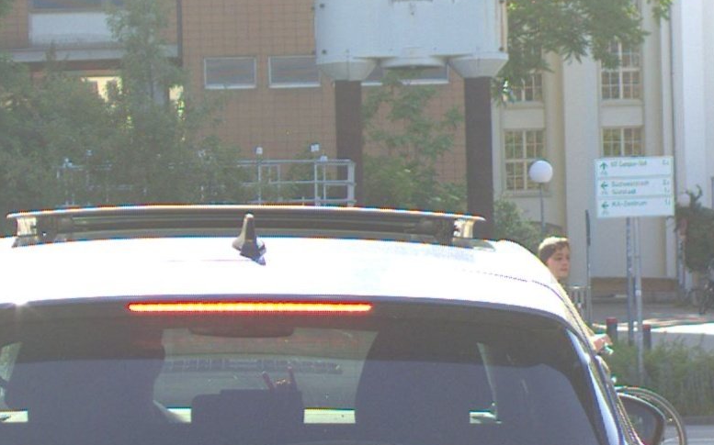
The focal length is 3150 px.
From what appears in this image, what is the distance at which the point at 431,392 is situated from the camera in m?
5.10

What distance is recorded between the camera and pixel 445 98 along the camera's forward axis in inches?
2699

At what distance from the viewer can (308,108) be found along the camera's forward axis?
261ft

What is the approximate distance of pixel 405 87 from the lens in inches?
2655

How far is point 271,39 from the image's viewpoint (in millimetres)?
79628

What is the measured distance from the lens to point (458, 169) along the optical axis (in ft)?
211

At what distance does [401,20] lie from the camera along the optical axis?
190 feet

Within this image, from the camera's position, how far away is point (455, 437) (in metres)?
5.08
